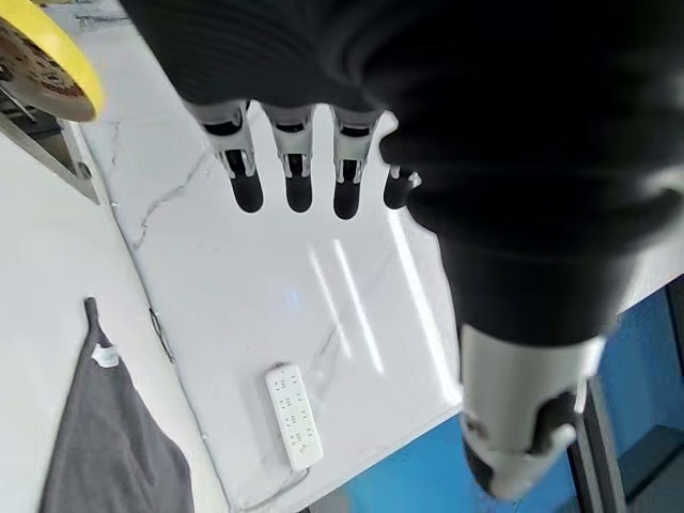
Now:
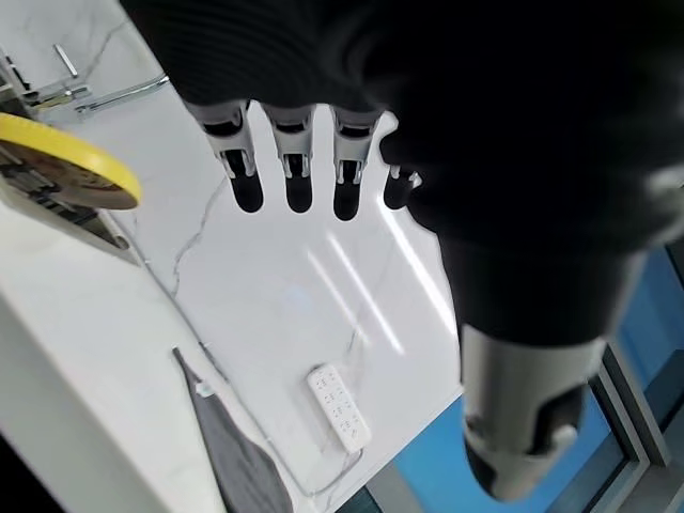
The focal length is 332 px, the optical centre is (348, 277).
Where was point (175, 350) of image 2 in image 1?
[88, 300]
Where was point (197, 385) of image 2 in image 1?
[98, 349]
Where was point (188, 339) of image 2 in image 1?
[138, 301]
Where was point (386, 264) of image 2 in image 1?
[381, 269]
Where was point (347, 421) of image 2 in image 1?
[299, 433]
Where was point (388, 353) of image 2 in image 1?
[362, 367]
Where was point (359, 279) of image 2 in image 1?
[348, 279]
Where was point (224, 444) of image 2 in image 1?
[101, 432]
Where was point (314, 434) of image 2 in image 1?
[259, 440]
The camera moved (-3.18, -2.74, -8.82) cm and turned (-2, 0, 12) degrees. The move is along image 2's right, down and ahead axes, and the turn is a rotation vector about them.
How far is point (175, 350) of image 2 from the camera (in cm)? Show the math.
In image 1: (88, 300)
Lens distortion: small
Corrected for the turn = (88, 300) rotated by (2, 0, -12) degrees = (98, 342)
Disparity in x = 98 - 175 = -77 px
Pixels from centre = 98 - 348 = -250 px
Depth = (focal length * move right - pixels from centre * move ahead) / disparity = (332 * (-3.18) - (-250) * (-8.82)) / (-77) = (-1055.76 - 2205) / (-77) = -3260.76 / (-77) = 42.3 cm
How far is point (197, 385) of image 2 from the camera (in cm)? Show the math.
In image 1: (98, 349)
Lens distortion: small
Corrected for the turn = (98, 349) rotated by (2, 0, -12) degrees = (119, 387)
Disparity in x = 119 - 197 = -78 px
Pixels from centre = 119 - 348 = -229 px
Depth = (focal length * move right - pixels from centre * move ahead) / disparity = (332 * (-3.18) - (-229) * (-8.82)) / (-78) = (-1055.76 - 2019.78) / (-78) = -3075.54 / (-78) = 39.4 cm
